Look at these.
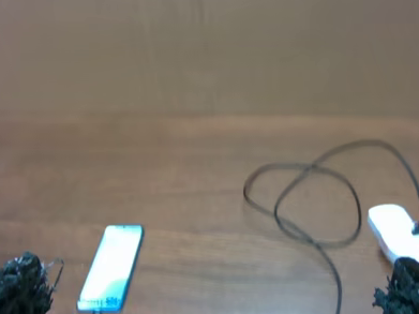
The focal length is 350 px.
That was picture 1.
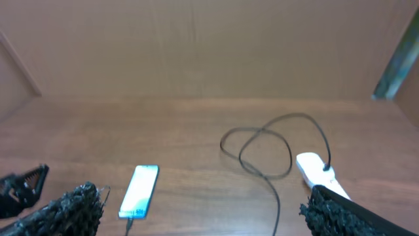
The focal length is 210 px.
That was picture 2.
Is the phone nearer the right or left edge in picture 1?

left

